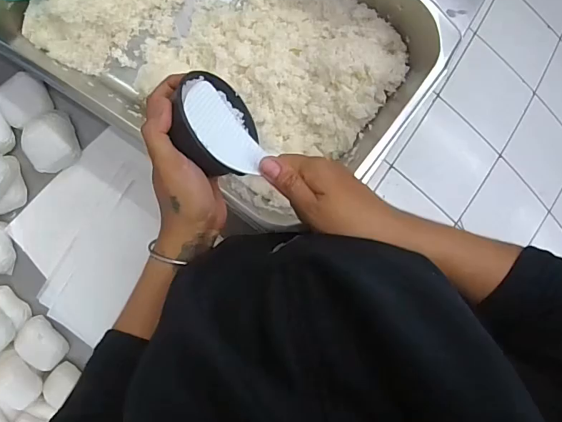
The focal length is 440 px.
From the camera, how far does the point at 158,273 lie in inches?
13.71

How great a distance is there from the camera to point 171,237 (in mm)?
344

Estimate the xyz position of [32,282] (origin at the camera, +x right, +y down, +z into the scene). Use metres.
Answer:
(-0.372, 0.101, 0.578)

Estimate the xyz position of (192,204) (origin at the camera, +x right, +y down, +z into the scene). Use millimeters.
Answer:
(-69, -5, 338)

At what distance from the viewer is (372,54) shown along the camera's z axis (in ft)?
1.619

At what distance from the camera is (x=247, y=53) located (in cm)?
50.5

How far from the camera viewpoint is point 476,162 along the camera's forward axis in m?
1.450

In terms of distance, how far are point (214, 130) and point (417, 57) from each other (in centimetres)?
30.7

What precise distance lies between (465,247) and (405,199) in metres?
1.142

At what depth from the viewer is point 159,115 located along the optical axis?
1.054 ft

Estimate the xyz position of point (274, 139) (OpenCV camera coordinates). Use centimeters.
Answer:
(-0.6, -8.7, 53.1)

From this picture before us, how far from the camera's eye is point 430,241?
330mm

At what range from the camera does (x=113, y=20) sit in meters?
0.502

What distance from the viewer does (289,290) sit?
0.900 ft
